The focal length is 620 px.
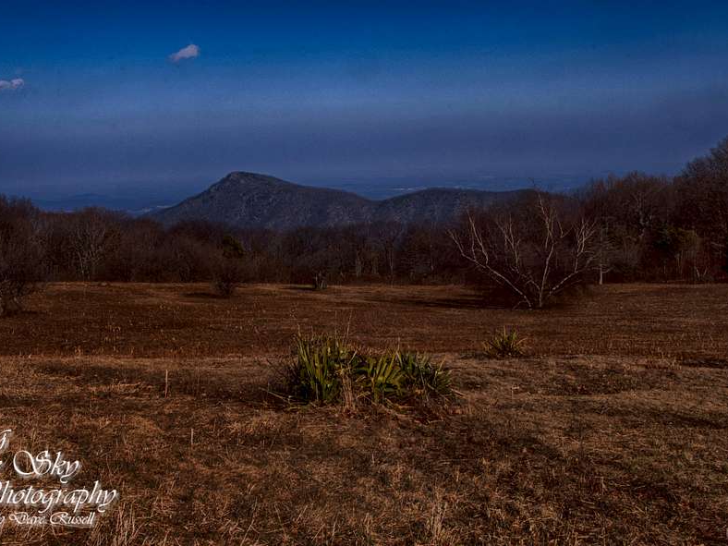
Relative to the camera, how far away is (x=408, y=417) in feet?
20.9

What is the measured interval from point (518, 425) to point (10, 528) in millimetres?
4278

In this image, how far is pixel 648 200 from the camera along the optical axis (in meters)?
63.7

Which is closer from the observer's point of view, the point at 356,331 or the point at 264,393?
the point at 264,393

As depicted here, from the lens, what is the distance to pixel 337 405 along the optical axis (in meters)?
6.60

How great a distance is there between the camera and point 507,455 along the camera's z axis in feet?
16.9

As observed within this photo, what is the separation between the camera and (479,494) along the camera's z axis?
4.32m

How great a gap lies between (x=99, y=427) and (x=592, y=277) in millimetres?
38439

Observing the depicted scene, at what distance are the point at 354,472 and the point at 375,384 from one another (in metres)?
2.08

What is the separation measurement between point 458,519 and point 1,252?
25230 millimetres

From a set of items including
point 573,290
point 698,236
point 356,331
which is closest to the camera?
point 356,331

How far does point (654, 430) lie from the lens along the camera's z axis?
5.89 m

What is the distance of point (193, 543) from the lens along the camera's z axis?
3.55 meters

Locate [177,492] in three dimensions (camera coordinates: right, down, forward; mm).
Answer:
(-1255, 1484, 4214)

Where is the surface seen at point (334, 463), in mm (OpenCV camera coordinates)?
(-230, 1509, 4937)

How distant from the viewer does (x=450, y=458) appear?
201 inches

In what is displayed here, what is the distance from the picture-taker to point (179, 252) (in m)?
58.2

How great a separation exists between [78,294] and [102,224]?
35.8 meters

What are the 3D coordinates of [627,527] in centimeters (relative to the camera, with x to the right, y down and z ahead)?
(163, 157, 382)

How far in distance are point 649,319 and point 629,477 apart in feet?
67.8

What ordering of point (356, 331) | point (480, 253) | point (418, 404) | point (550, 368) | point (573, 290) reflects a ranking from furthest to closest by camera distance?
point (480, 253) > point (573, 290) > point (356, 331) > point (550, 368) > point (418, 404)

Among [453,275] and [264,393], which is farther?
[453,275]
